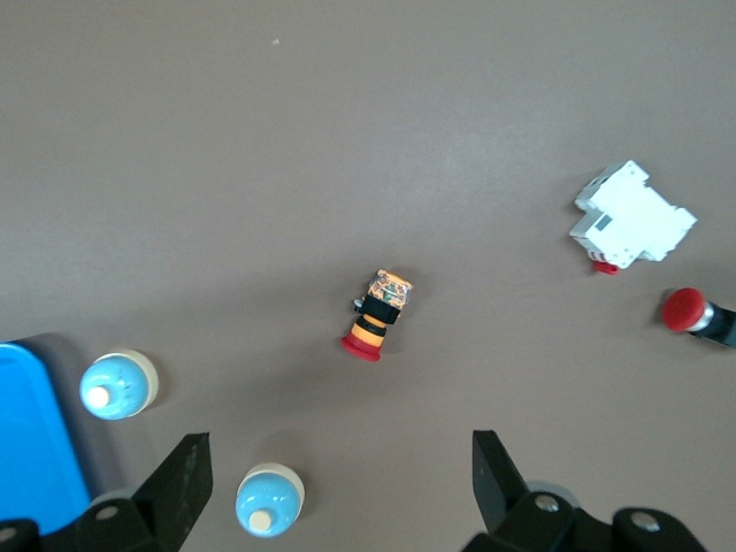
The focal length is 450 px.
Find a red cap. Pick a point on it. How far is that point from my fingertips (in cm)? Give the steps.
Where the fingertips would meet: pixel (341, 439), depth ≈ 16.4 cm
Red cap: pixel (683, 309), depth ≈ 36.4 cm
Ahead = object depth − fingertip depth = 36.4 − 16.4 = 20.0 cm
Right of the fingertips ≈ 26.9 cm
Down from the fingertips ≈ -3.3 cm
Straight-line distance = √(ahead² + right² + down²) = √(20.0² + 26.9² + (-3.3)²) = 33.7 cm
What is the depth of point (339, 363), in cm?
41.6
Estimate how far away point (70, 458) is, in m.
0.41
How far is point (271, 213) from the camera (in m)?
0.40
